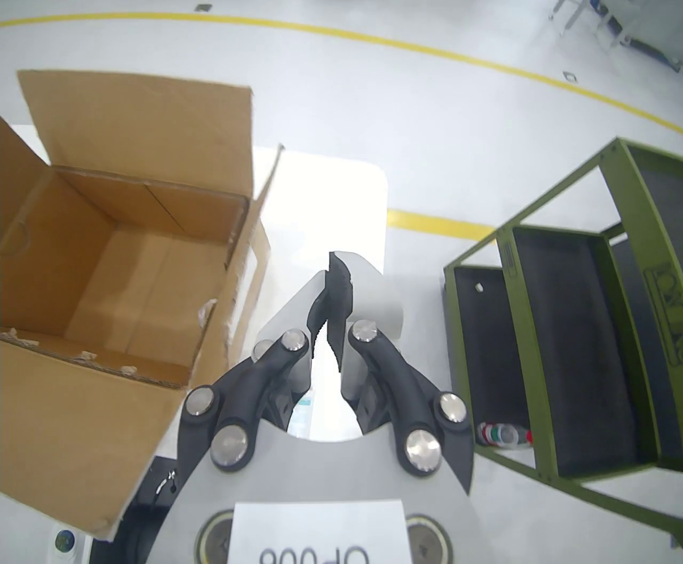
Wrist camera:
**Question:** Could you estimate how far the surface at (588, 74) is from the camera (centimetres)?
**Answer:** 190.2 centimetres

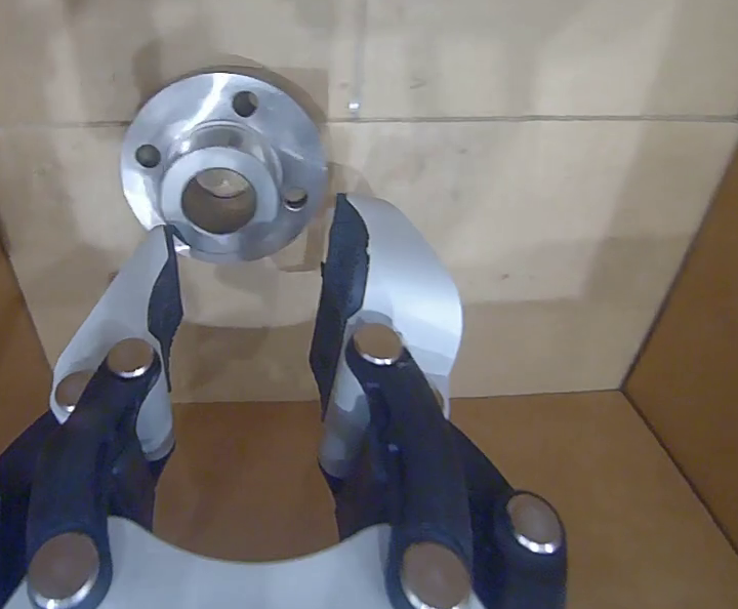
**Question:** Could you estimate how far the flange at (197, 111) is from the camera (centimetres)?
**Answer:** 12.2 centimetres

